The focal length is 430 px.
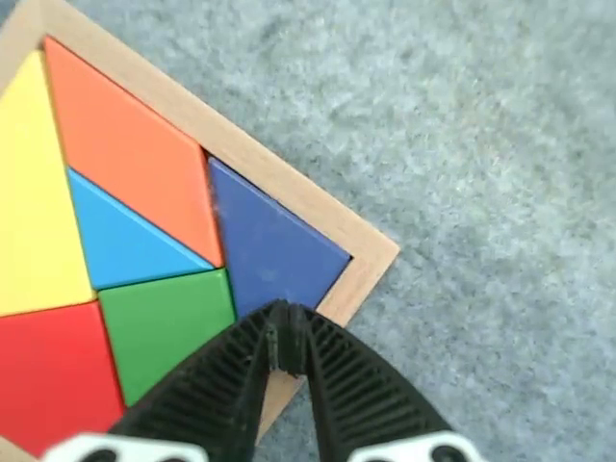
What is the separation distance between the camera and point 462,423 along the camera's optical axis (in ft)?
0.449

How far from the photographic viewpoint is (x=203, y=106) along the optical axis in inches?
4.63

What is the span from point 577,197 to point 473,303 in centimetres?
4.5

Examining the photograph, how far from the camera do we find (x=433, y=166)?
130 millimetres

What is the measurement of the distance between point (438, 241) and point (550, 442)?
0.075 m

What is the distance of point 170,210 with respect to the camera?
0.119 m

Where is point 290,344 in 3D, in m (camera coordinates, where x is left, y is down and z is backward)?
(0.008, 0.030, -0.114)

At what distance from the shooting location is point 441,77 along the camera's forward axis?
12.8 centimetres

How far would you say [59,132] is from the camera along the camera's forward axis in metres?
0.116

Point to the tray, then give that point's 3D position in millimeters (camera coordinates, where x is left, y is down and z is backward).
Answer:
(371, 252), at (-15, 6, -123)

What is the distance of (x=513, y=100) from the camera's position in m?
0.129

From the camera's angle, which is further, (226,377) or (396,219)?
(396,219)

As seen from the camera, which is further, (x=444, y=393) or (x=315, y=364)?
(x=444, y=393)

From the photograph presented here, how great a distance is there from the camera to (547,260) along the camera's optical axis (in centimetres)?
13.3

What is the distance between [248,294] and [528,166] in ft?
0.300

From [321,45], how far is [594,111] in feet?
0.274

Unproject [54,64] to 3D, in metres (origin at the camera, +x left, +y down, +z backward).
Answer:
(0.070, -0.044, -0.115)
